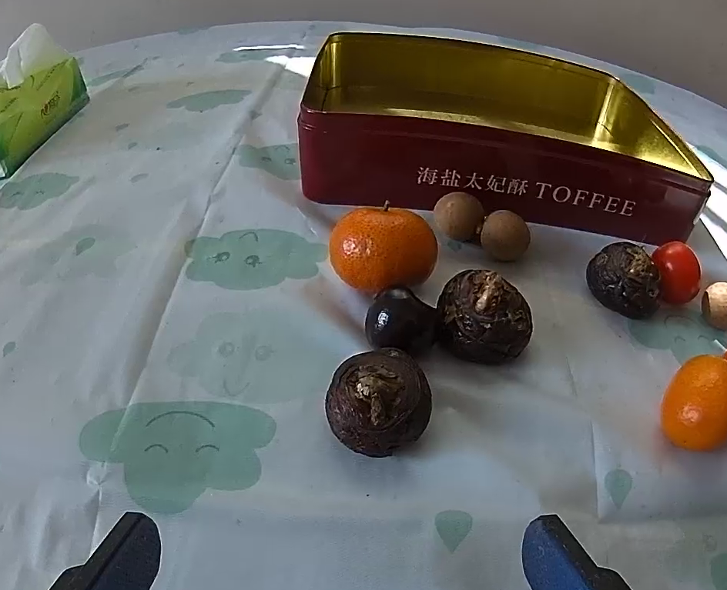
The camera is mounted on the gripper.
From where the picture was taken, the spot at [303, 506] is about 5 inches away.
Taking depth into account, the spot at [108, 317] and the spot at [303, 506] are 5 inches apart.
Depth-wise, of the spot at [192, 162] and the spot at [507, 223], the nearer is the spot at [507, 223].
From the viewpoint of this photo, the spot at [78, 323] is 7 inches away.
The vector from the spot at [78, 323] to the spot at [507, 223] has a length of 8 inches.
The direct distance between the spot at [192, 162] and the spot at [35, 451] works out to 8 inches.
